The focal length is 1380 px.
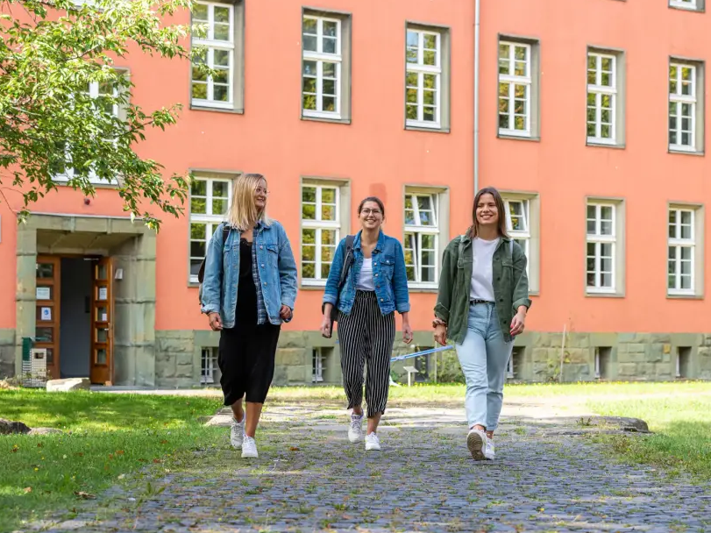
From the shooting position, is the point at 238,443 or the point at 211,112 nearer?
the point at 238,443

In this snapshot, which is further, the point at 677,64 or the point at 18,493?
the point at 677,64

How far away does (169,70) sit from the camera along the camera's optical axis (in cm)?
2331

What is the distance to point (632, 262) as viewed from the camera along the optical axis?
93.0 ft

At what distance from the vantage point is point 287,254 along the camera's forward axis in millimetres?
9399

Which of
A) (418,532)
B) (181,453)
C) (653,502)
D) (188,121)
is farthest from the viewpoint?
(188,121)

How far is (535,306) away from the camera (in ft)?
88.7

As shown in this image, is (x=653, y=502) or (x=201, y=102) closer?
(x=653, y=502)

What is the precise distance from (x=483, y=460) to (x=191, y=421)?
479 cm

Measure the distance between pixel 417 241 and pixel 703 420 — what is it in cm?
1256

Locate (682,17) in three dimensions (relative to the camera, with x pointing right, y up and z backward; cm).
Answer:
(690, 527, -2905)

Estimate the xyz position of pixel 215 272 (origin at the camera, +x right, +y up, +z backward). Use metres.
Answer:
(-0.93, -0.04, -9.15)

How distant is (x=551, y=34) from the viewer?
27.3m

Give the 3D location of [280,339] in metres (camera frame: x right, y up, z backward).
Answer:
(-1.29, -1.27, -23.88)

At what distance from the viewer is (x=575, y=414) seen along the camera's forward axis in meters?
14.8

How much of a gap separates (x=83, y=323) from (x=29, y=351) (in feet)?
17.6

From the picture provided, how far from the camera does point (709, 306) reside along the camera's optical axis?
1159 inches

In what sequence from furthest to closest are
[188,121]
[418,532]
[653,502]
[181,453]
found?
[188,121] → [181,453] → [653,502] → [418,532]

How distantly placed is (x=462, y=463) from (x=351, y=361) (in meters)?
1.26

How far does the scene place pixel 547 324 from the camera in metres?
27.2

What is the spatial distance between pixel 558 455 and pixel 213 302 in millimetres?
2830

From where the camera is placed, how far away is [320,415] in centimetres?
1420

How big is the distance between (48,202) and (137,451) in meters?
13.2
